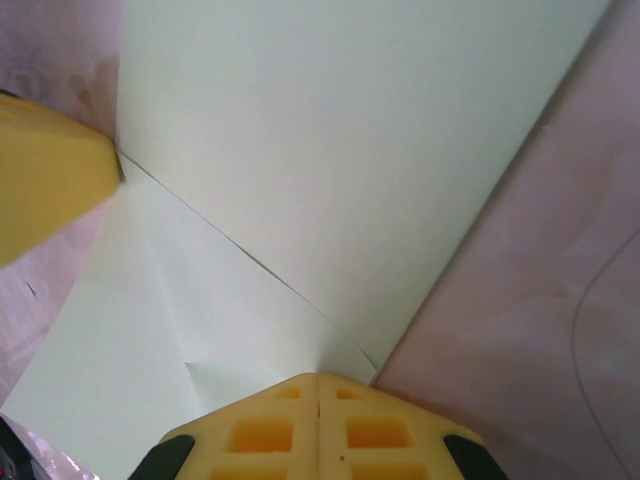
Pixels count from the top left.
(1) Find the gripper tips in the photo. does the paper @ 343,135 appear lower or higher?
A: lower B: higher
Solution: B
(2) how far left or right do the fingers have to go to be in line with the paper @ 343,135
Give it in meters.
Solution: right by 0.004 m
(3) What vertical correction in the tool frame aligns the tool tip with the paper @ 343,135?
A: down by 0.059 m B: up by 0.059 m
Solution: B
